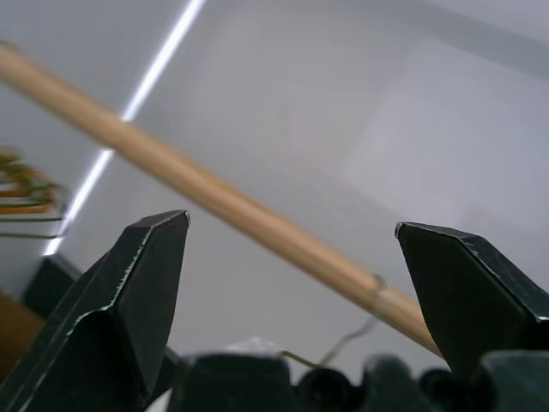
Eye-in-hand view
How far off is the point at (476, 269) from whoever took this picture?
6.9 cm from the camera.
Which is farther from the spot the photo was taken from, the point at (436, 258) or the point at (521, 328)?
The point at (436, 258) lies farther out.
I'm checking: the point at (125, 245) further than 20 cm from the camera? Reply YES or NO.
NO.
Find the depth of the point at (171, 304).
The point at (171, 304) sits about 8.8 cm away.
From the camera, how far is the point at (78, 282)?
That's 6.4 cm.
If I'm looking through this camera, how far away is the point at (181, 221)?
Estimated at 9.8 cm.
